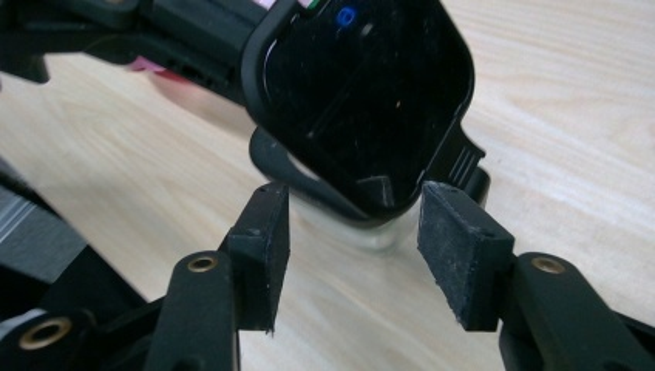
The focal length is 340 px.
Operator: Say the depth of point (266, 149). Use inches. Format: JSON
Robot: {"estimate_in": 5.5}
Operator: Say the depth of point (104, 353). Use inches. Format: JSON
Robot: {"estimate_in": 2.4}
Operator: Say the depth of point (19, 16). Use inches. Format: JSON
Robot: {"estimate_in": 2.8}
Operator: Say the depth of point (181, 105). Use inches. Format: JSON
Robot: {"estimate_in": 11.1}
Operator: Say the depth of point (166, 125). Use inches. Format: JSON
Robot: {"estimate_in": 10.9}
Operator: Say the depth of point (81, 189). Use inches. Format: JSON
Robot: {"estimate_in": 10.7}
